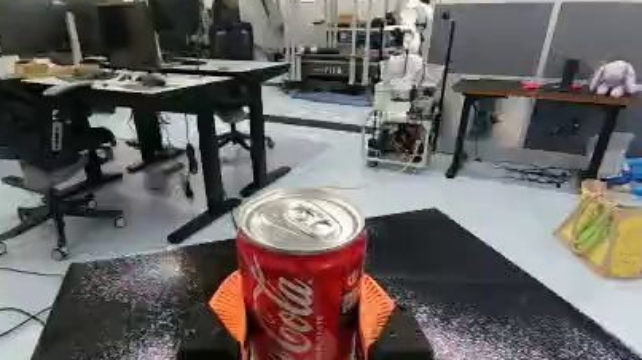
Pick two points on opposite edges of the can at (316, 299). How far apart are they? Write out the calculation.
Real span ≈ 4.9 cm
Edges: (246, 302), (357, 298)
Span in the image = √((357 - 246)² + (302 - 298)²) = 111 px
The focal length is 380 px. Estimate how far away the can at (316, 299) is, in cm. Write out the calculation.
Distance from the camera = focal length · real span / span in the image = 380 · 4.9 / 111 = 16.8 cm
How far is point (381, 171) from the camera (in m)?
2.973
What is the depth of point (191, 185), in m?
2.772
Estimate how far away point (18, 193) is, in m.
2.582
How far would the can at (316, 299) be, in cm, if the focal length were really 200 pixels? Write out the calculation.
Distance from the camera = focal length · real span / span in the image = 200 · 4.9 / 111 = 8.8 cm
